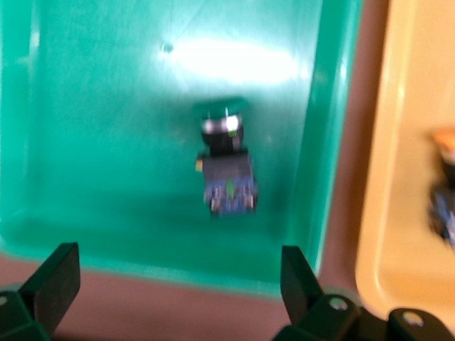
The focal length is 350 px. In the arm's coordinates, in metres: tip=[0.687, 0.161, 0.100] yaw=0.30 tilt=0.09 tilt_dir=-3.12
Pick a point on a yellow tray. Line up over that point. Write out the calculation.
Yellow tray: pixel (434, 83)
Spot straight below the gripper: (202, 194)
Gap right in the image ≈ 0.166 m
Gap up in the image ≈ 0.082 m
Image right, in the arm's axes = (cos(yaw), sin(yaw)) = (cos(0.30), sin(0.30)) = (0.955, 0.296)
Image up, in the arm's axes = (-sin(yaw), cos(yaw)) = (-0.296, 0.955)
Move = gap right · image right + gap up · image up = 0.166 · (0.955, 0.296) + 0.082 · (-0.296, 0.955) = (0.134, 0.127) m
New position = tip + move = (0.687, 0.161) + (0.134, 0.127) = (0.821, 0.288) m
Distance to move = √(0.134² + 0.127²) = 0.185 m
Already lined up (within 0.02 m)? 0.185 ≥ 0.02, so no
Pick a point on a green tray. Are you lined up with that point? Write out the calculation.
Green tray: pixel (127, 20)
Spot straight below the gripper: (202, 194)
Gap right in the image ≈ -0.053 m
Gap up in the image ≈ 0.131 m
Image right, in the arm's axes = (cos(yaw), sin(yaw)) = (cos(0.30), sin(0.30)) = (0.955, 0.296)
Image up, in the arm's axes = (-sin(yaw), cos(yaw)) = (-0.296, 0.955)
Move = gap right · image right + gap up · image up = -0.053 · (0.955, 0.296) + 0.131 · (-0.296, 0.955) = (-0.089, 0.109) m
New position = tip + move = (0.687, 0.161) + (-0.089, 0.109) = (0.598, 0.270) m
Distance to move = √((-0.089)² + 0.109²) = 0.141 m
Lined up (within 0.02 m)? 0.141 ≥ 0.02, so no
